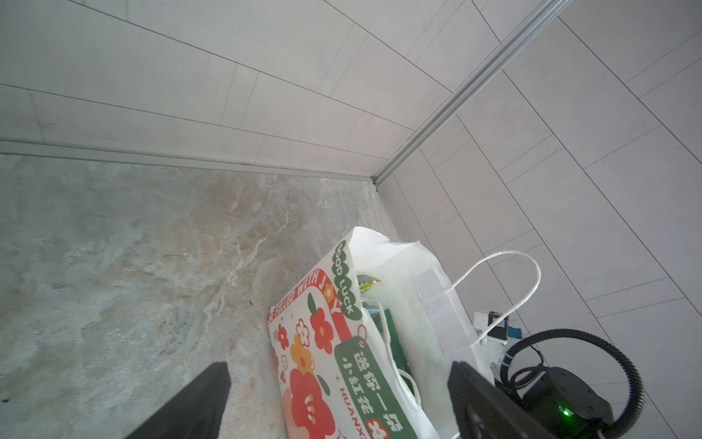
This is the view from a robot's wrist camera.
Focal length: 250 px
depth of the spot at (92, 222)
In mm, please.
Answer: 349 mm.
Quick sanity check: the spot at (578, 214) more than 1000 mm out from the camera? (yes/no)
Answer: No.
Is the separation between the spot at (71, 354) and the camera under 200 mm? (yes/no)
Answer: No.
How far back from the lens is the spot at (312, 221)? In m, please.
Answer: 0.601 m.
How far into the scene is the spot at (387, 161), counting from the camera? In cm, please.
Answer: 83.8 cm.
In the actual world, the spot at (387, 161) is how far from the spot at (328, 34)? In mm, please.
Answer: 471 mm.
